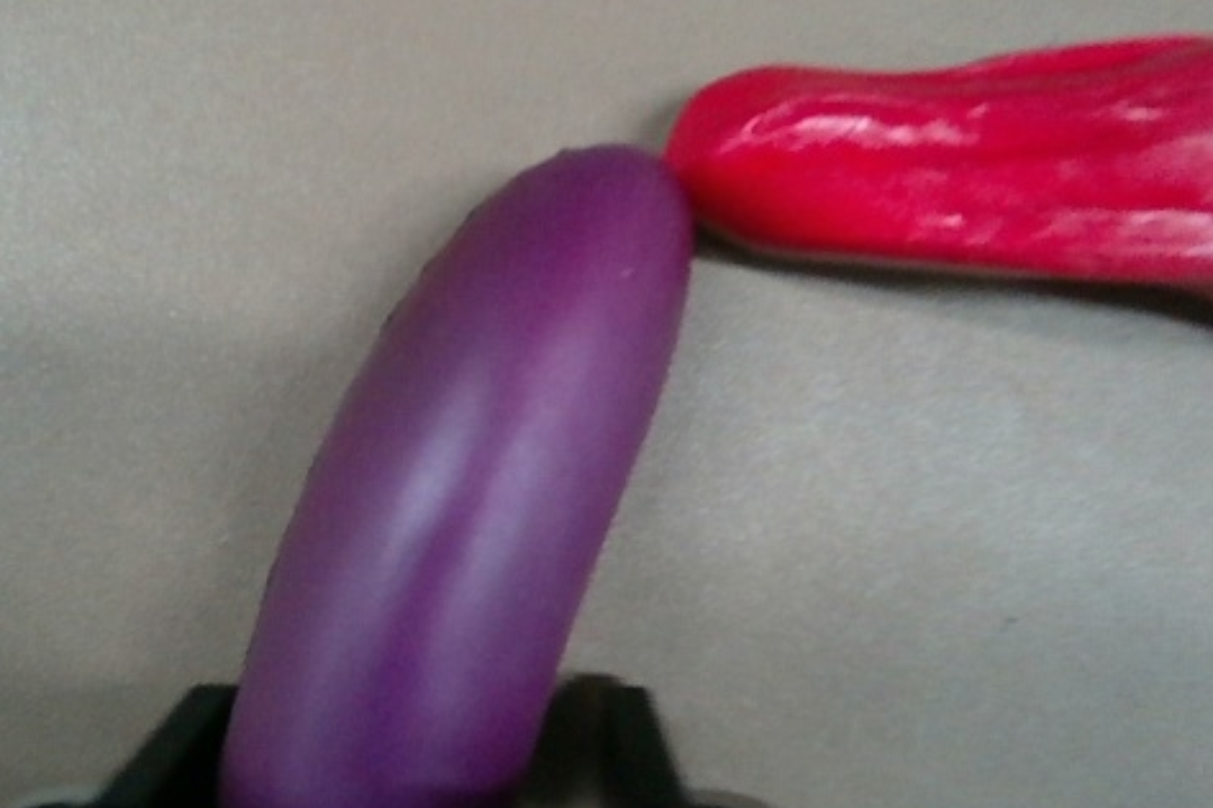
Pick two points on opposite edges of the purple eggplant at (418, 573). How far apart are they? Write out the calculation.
Physical span ~ 3.6 cm
Edges: (288, 533), (570, 620)
Span in the image = sqrt((570 - 288)**2 + (620 - 533)**2) = 295 px
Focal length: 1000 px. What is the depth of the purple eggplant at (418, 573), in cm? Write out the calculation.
Depth = focal length * physical span / span in the image = 1000 * 3.6 / 295 = 12.2 cm
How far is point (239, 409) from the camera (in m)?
0.15
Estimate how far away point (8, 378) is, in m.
0.15
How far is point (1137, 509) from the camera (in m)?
0.15
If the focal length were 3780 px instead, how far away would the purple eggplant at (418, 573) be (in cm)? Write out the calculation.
Depth = focal length * physical span / span in the image = 3780 * 3.6 / 295 = 46.1 cm
